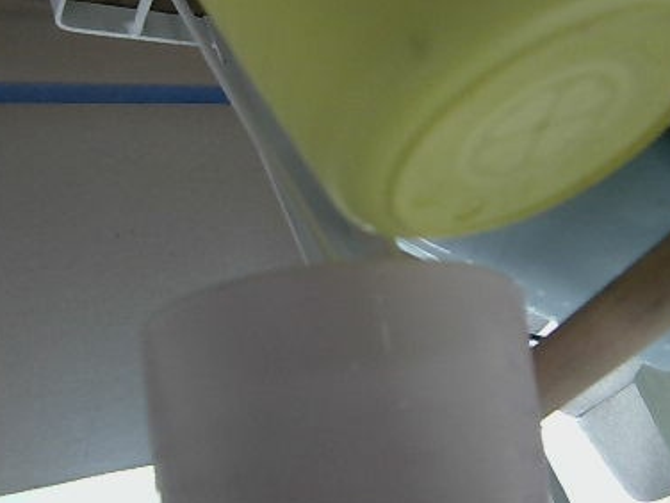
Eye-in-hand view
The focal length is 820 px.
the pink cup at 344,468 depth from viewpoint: 11 cm
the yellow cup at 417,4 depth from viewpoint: 9 cm
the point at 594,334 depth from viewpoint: 16 cm
